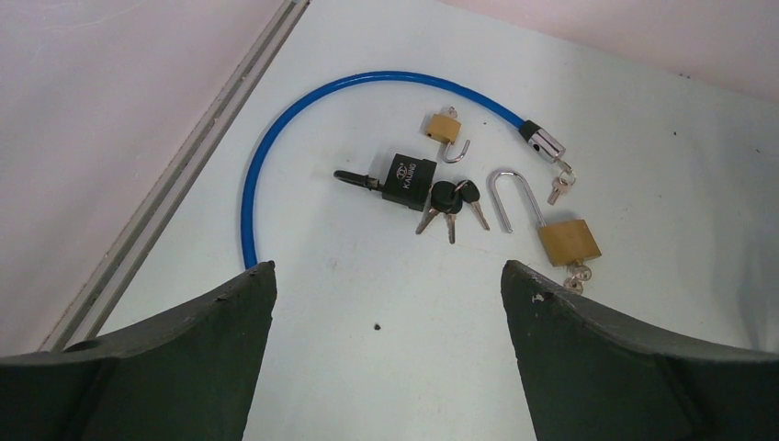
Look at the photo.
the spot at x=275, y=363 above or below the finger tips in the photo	below
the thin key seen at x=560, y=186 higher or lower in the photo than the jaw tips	higher
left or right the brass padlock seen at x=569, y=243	right
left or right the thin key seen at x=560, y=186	right
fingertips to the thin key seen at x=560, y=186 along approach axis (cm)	25
